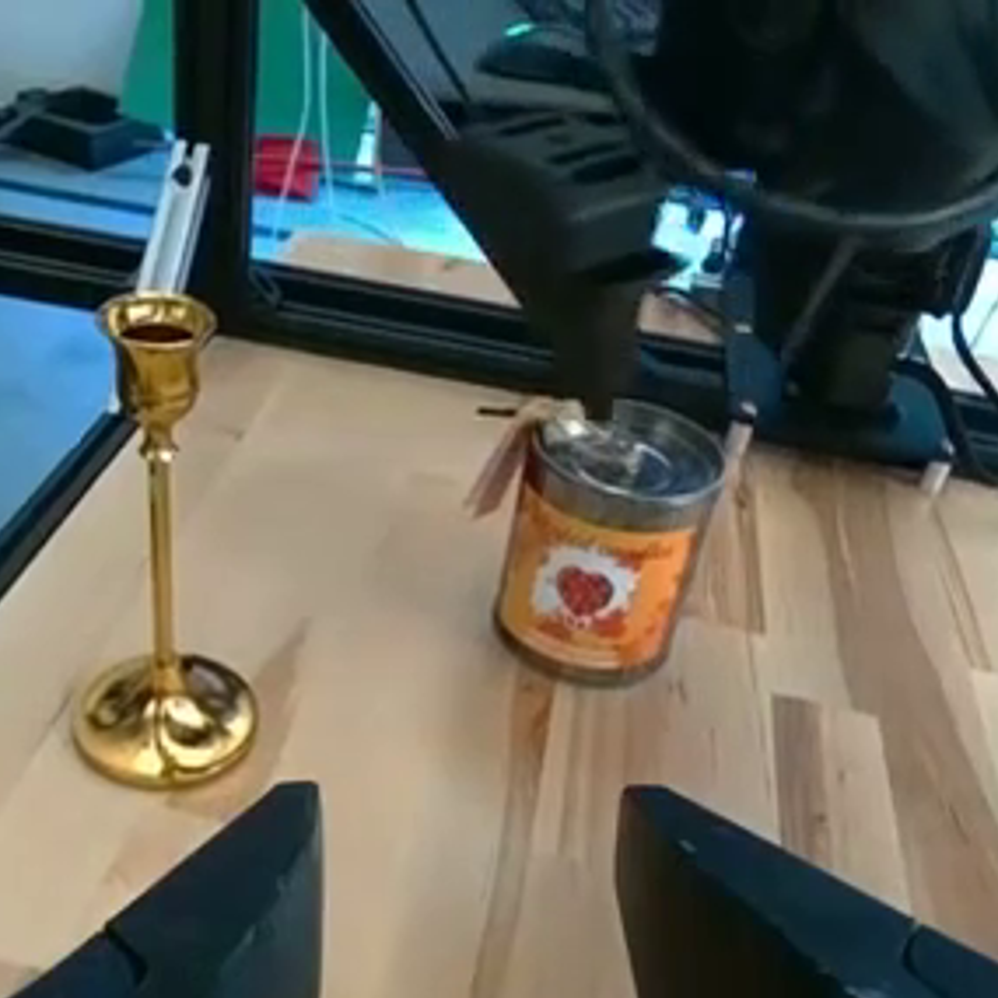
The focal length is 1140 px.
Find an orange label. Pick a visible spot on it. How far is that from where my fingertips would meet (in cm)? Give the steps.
Where the fingertips would meet: at (492, 822), depth: about 10.9 cm
Orange label: at (590, 583), depth: about 43.0 cm
Ahead = object depth - fingertip depth = 43.0 - 10.9 = 32.1 cm
Right of the fingertips: about 6.8 cm
Down from the fingertips: about -3.6 cm
Distance = sqrt(ahead^2 + right^2 + down^2) = sqrt(32.1^2 + 6.8^2 + (-3.6)^2) = 33.0 cm
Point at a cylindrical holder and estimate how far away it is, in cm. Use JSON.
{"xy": [169, 712], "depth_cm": 40.7}
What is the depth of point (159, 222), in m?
0.602
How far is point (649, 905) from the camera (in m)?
0.094
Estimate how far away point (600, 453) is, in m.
0.430
